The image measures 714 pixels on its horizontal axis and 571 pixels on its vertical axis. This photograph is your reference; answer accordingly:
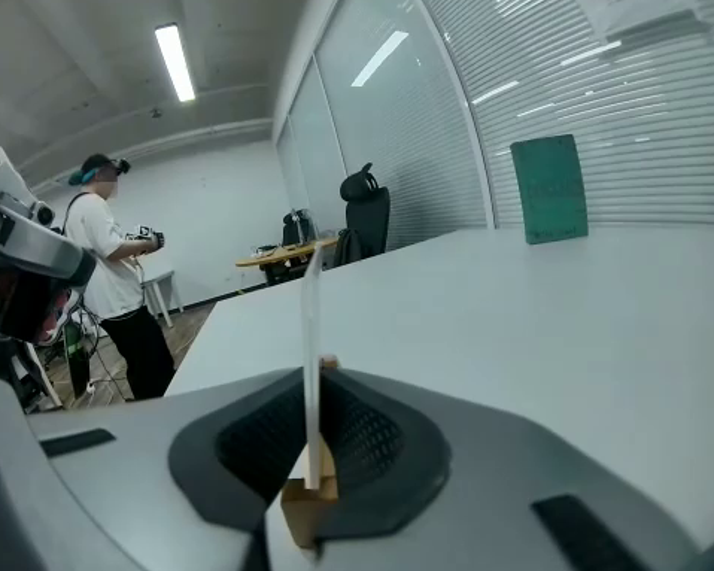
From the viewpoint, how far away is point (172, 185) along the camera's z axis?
281.4 cm

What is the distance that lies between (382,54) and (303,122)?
152.9 centimetres

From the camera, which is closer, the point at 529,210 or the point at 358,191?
the point at 529,210

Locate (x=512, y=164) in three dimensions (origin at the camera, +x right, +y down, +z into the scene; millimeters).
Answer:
(565, -408, 669)

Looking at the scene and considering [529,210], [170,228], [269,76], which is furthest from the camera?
[170,228]

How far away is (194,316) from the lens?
2.911 metres

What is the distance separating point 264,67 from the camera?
2.379 m

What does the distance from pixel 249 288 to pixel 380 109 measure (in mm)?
3583

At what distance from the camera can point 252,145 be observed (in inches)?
129.91

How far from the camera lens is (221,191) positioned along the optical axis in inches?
127.26

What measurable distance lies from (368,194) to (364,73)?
0.836 meters

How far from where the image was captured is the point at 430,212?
1.121m

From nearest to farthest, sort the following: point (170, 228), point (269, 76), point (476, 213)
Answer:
point (476, 213)
point (269, 76)
point (170, 228)

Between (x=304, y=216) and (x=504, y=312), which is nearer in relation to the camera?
(x=504, y=312)

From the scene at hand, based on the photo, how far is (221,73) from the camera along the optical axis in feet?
7.008

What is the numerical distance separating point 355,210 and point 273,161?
10.641ft

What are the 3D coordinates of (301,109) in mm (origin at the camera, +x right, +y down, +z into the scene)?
(-560, -1944, 2002)

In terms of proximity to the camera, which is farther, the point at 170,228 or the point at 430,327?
the point at 170,228

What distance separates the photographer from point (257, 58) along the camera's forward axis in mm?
2123

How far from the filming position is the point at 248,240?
11.887 ft

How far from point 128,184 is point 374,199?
434.2 cm

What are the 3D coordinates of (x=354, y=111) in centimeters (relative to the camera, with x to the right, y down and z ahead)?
(1.4, -121.1, 131.1)

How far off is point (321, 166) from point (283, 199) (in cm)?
198.9
